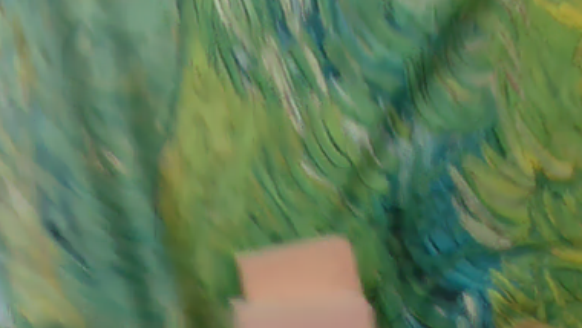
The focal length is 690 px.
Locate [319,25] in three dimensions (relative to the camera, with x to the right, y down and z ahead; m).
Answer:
(0.019, -0.092, 0.460)

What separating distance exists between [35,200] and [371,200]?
0.215 metres

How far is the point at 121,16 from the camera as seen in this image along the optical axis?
448 mm

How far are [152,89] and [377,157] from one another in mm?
154

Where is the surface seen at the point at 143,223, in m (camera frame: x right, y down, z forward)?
(-0.095, 0.038, 0.442)

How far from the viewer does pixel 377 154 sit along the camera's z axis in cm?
45.8

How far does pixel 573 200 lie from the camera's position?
0.460m

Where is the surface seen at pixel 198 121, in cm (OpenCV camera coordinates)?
(-6.0, -2.7, 44.8)

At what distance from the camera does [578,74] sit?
46.5 centimetres

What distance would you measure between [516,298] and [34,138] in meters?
0.326

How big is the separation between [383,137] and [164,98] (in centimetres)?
14.6

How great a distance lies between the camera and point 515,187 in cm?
45.8

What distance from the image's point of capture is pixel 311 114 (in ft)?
1.498

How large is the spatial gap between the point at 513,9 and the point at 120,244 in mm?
303

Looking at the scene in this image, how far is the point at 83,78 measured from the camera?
443 millimetres

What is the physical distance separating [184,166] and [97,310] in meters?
0.106

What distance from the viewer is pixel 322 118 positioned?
45.7 cm

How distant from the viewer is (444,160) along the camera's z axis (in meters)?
0.458
